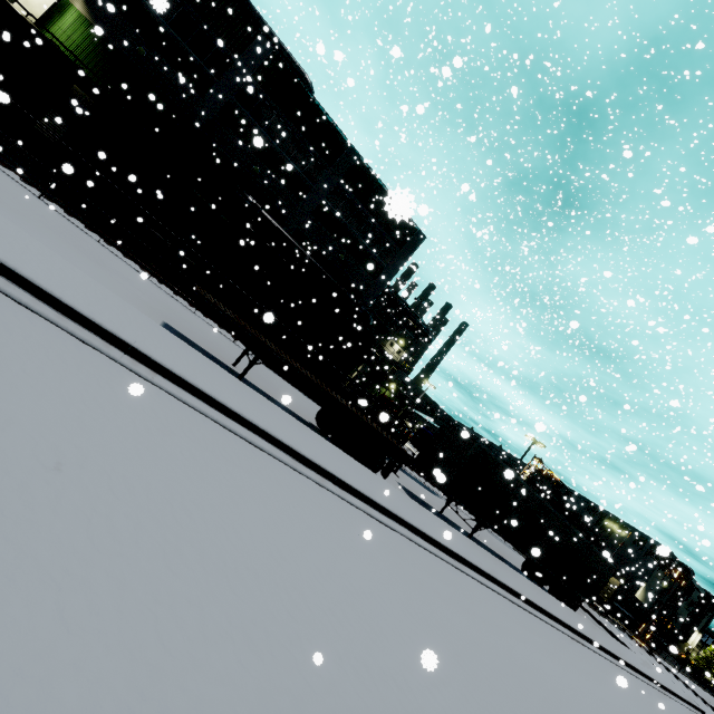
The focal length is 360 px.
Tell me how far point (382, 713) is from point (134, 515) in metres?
2.84

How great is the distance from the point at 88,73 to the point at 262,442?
80.8ft

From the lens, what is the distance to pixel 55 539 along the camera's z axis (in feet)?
8.01

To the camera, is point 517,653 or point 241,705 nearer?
point 241,705

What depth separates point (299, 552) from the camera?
4590 mm

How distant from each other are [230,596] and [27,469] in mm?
1935

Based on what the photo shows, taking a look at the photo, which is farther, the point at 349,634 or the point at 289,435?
the point at 289,435

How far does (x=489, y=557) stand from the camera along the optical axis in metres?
14.3

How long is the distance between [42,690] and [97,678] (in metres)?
0.26

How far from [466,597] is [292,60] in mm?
30162

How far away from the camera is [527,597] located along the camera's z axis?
12.3 meters

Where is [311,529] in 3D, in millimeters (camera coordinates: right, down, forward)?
(-695, 2652, 5492)

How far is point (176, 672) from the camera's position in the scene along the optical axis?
7.45 ft

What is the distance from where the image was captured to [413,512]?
11047mm

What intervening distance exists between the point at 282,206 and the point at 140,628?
2576 centimetres

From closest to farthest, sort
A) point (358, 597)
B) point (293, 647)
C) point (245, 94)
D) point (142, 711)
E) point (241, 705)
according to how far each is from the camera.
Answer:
point (142, 711) → point (241, 705) → point (293, 647) → point (358, 597) → point (245, 94)

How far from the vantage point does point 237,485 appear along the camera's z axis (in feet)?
16.4

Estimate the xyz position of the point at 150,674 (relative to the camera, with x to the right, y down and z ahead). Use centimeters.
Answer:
(-125, 191, 215)

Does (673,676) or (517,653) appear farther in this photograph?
(673,676)

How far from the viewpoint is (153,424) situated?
4828 millimetres

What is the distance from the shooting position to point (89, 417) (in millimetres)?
3916

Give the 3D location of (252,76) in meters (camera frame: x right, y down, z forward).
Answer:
(-6.52, -17.54, 22.31)

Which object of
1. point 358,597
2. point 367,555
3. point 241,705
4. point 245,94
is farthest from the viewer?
point 245,94
